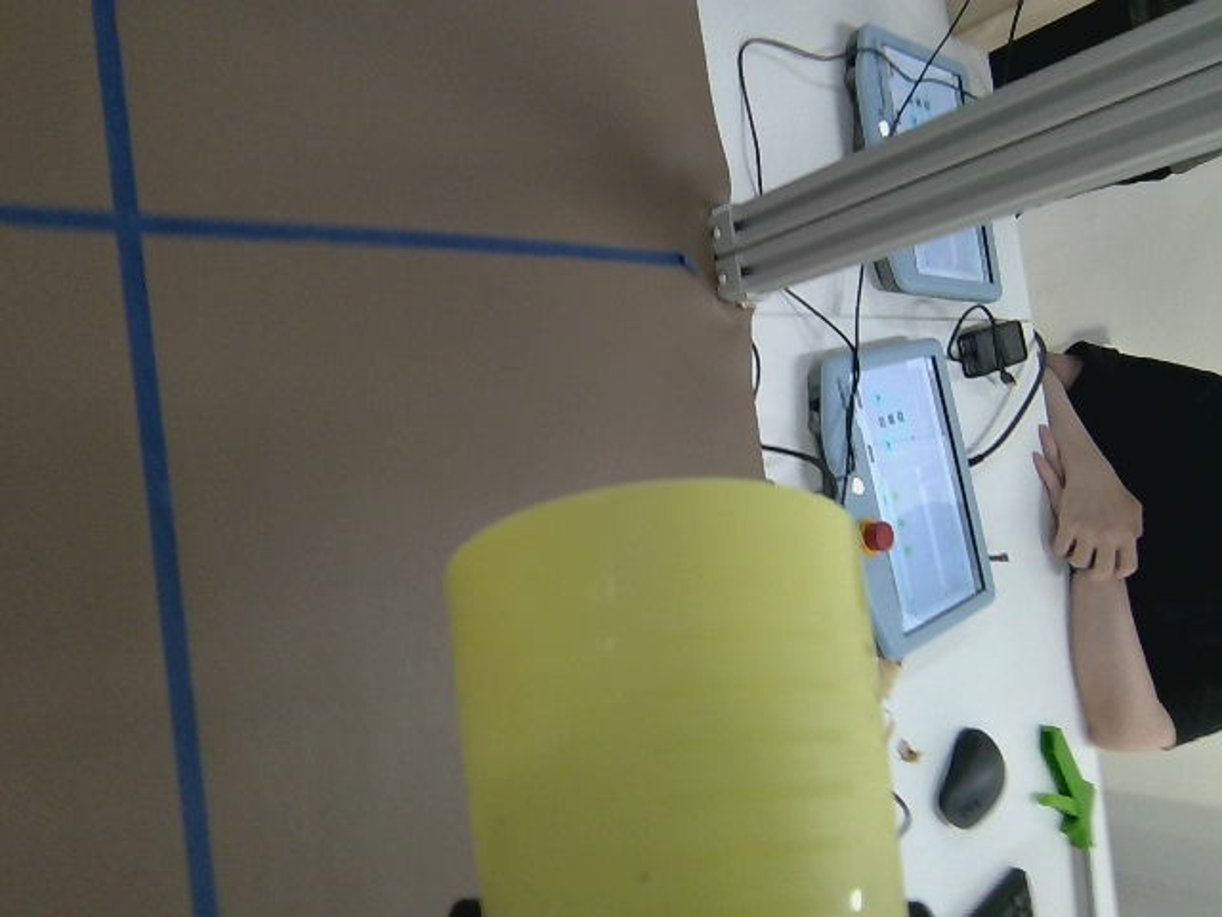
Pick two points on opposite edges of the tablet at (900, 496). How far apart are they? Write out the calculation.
Physical size ≈ 29.4 cm
Edge pixels: (868, 348), (932, 637)
Size in the image = √((932 - 868)² + (637 - 348)²) = 296 px
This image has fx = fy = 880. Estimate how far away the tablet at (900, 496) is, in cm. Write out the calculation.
Depth = focal length × physical size / size in the image = 880 × 29.4 / 296 = 87.4 cm
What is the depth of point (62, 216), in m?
0.375
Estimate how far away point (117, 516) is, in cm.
37.5
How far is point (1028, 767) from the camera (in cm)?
103.3
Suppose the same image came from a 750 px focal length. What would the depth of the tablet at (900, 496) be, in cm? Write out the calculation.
Depth = focal length × physical size / size in the image = 750 × 29.4 / 296 = 74.5 cm
